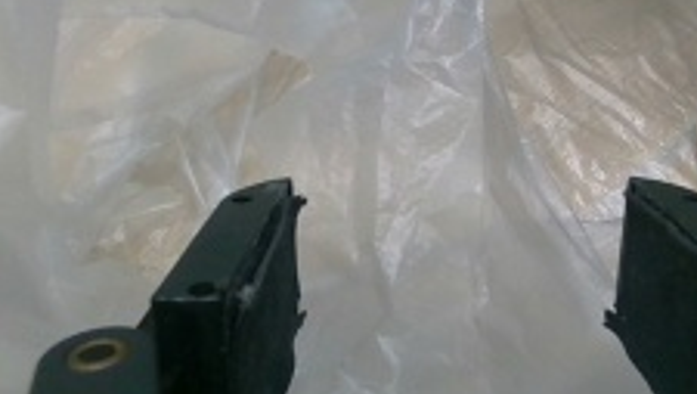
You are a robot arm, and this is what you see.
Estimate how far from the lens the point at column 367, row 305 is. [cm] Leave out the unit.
16.9
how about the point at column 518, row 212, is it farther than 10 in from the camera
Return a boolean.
False
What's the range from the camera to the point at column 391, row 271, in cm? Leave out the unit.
17.3
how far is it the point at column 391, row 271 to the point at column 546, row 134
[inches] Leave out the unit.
2.8
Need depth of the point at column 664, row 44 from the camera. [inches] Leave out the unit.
9.1
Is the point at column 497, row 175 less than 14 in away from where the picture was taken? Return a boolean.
True
